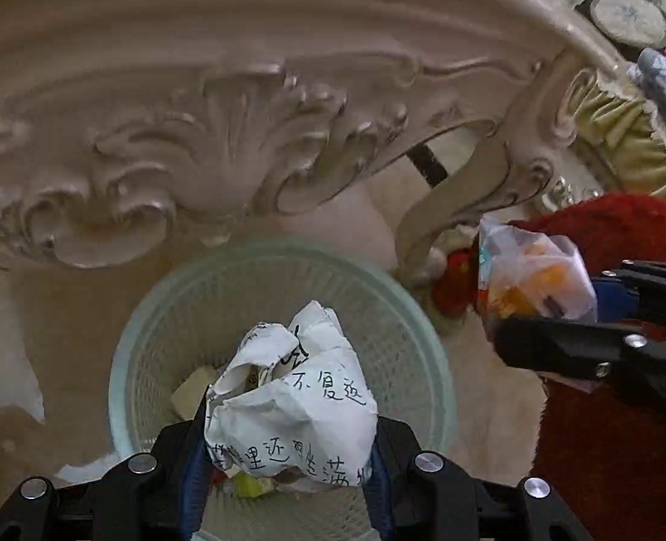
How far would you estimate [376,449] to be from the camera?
81 mm

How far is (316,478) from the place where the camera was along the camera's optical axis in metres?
0.076

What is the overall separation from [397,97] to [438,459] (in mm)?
198

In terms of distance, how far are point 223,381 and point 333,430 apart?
0.100ft

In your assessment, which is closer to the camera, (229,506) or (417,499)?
(417,499)

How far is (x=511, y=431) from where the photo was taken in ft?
1.798

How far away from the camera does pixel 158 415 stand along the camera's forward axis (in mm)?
248

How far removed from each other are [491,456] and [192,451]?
0.586 meters

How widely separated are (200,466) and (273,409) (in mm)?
24

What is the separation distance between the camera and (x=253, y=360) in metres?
0.090

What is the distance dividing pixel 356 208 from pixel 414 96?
1.438ft

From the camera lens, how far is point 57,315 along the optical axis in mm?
387

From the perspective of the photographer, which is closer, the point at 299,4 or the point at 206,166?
the point at 299,4

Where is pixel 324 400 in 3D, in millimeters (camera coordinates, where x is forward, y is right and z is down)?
(82, -1, 30)

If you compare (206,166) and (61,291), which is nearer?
(206,166)

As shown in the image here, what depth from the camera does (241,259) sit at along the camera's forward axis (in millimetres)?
275

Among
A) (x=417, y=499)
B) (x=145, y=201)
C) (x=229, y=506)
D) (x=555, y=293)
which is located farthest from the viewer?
(x=229, y=506)

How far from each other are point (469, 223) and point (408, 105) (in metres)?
0.288

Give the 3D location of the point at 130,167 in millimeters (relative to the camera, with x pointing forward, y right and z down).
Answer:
(139, -86, -47)

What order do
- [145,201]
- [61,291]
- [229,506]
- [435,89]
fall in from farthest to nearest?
[61,291]
[229,506]
[435,89]
[145,201]

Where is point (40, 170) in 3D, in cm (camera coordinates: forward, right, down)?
(11.3, -11.7, -4.5)

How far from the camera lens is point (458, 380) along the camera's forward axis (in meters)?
0.558

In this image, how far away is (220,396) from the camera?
85 millimetres
